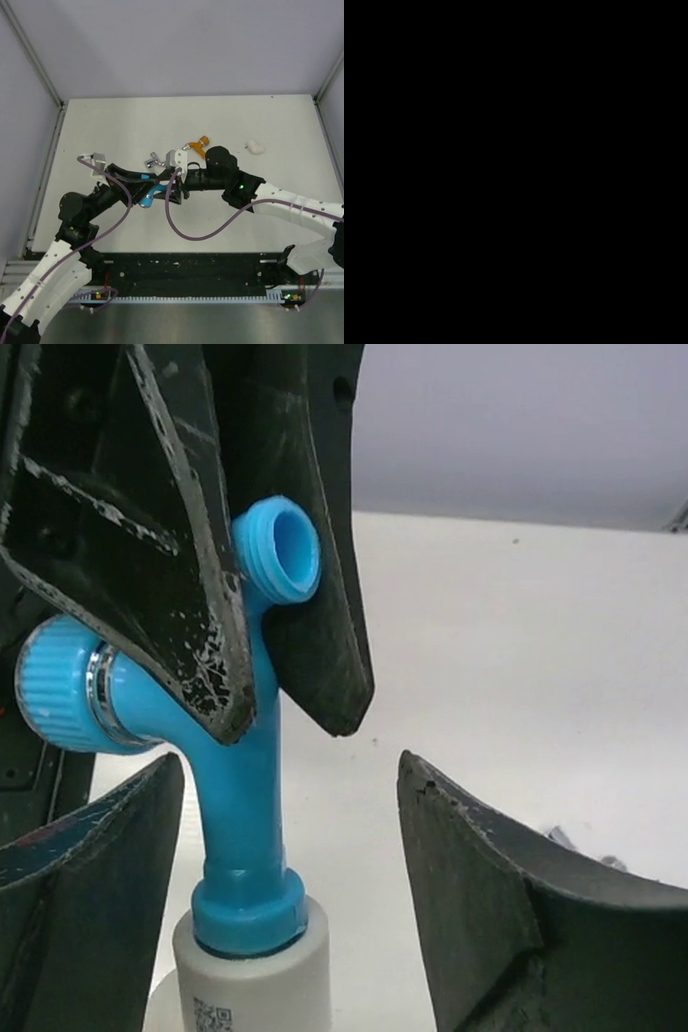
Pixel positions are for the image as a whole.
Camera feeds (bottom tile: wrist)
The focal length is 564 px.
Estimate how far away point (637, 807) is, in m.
0.454
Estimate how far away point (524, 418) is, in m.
0.624
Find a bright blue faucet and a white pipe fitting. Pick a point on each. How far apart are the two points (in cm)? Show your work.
Bright blue faucet: pixel (241, 776), depth ~ 11.8 cm
White pipe fitting: pixel (255, 981), depth ~ 11.7 cm
Gap in the image plane ~ 4.3 cm
Depth gap = 11.8 - 11.7 = 0.1 cm
Total distance = sqrt(gap in the image plane**2 + depth gap**2) = sqrt(4.3**2 + 0.1**2) = 4.3 cm
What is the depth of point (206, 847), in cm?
12.6
